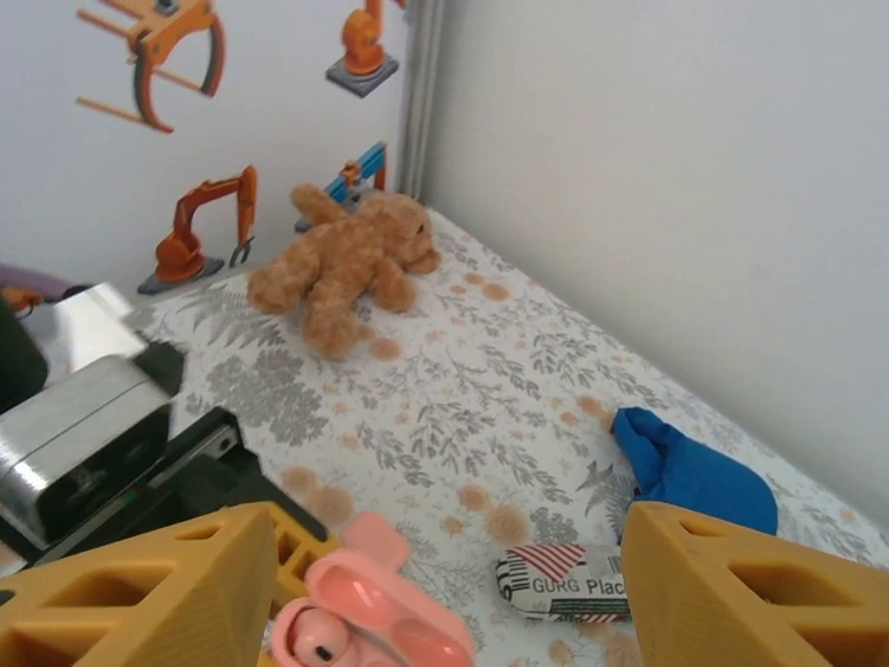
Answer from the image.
1. Distance of the small striped packet located at [570, 581] from the lens, in mm? Tell me briefly.
Around 466 millimetres.
2. The case located at [375, 624]: how do the jaws need to move on all three axes to get there, in mm? Reply in plain English.
To get to the case located at [375, 624]: 23 millimetres to the left, 88 millimetres down and 45 millimetres forward.
3. With depth held fixed, what translation aligns the gripper with the small striped packet located at [570, 581], in mm? Answer in a sentence.
106 millimetres to the right and 325 millimetres down should do it.
